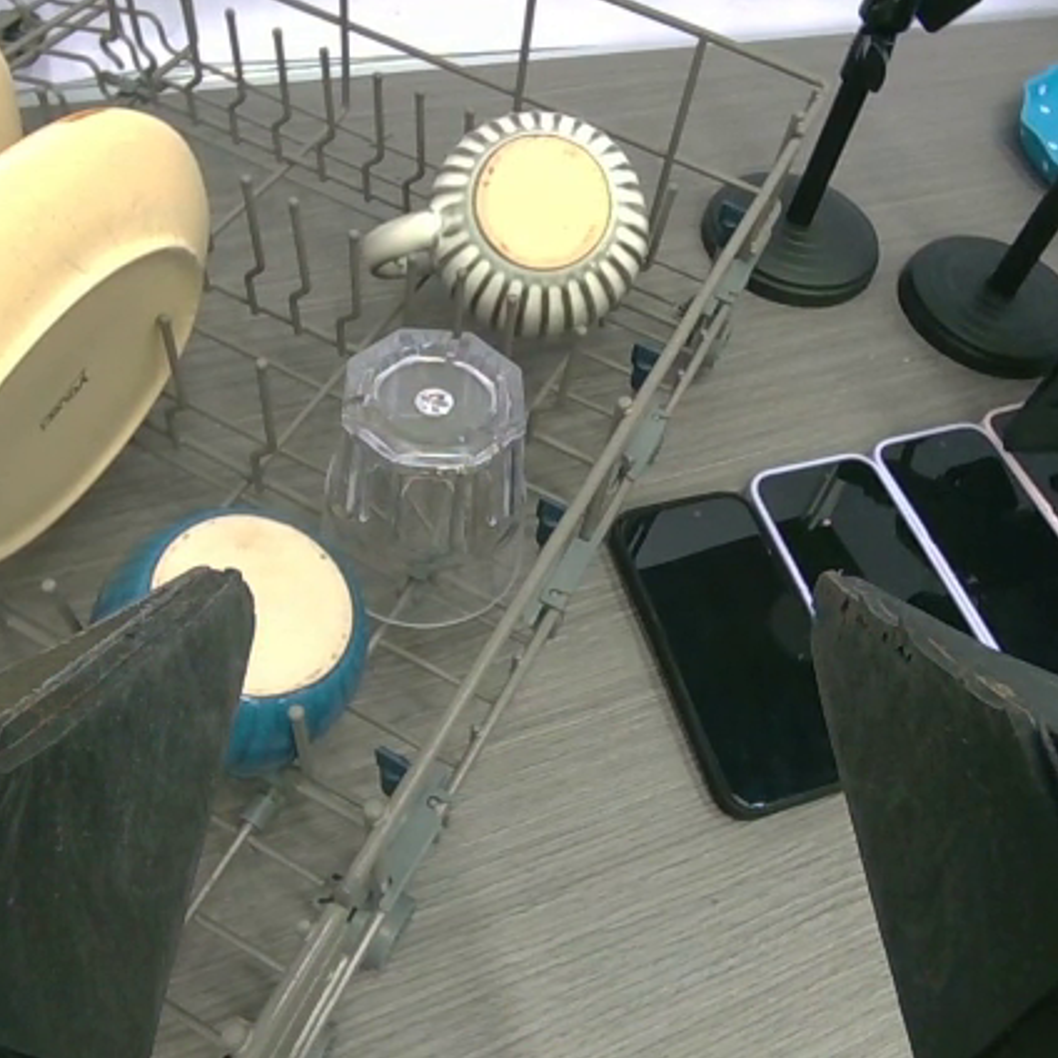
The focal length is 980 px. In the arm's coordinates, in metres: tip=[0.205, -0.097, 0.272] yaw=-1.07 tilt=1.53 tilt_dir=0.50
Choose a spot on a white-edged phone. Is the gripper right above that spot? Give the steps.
White-edged phone: pixel (1039, 602)
Spot straight below the gripper: (449, 950)
Gap right in the picture: about 0.271 m
Gap up in the picture: about 0.155 m
Picture right, in the arm's axes = (cos(yaw), sin(yaw)) = (cos(-1.07), sin(-1.07)) = (0.480, -0.877)
Picture up, in the arm's axes = (-sin(yaw), cos(yaw)) = (0.877, 0.480)
Move = gap right * picture right + gap up * picture up = 0.271 * (0.480, -0.877) + 0.155 * (0.877, 0.480) = (0.266, -0.163) m
Goal = tip + move = (0.205, -0.097) + (0.266, -0.163) = (0.471, -0.260) m
Distance to move = sqrt(0.266^2 + (-0.163)^2) = 0.312 m
Lined up (within 0.02 m)? 0.312 >= 0.02, so no
